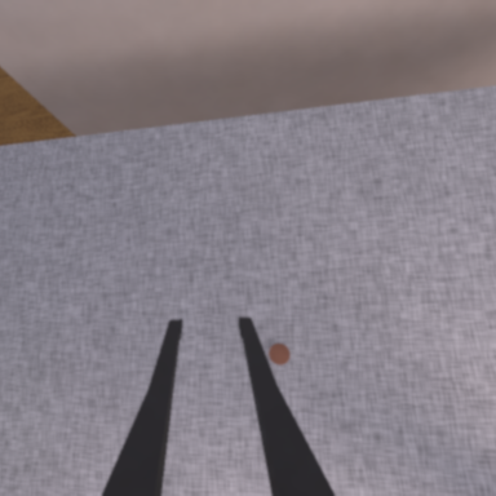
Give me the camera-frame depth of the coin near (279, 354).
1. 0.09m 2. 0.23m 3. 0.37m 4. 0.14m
3.
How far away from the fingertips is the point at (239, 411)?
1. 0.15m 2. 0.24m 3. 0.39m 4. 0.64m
2.
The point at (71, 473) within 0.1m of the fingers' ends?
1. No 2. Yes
1.
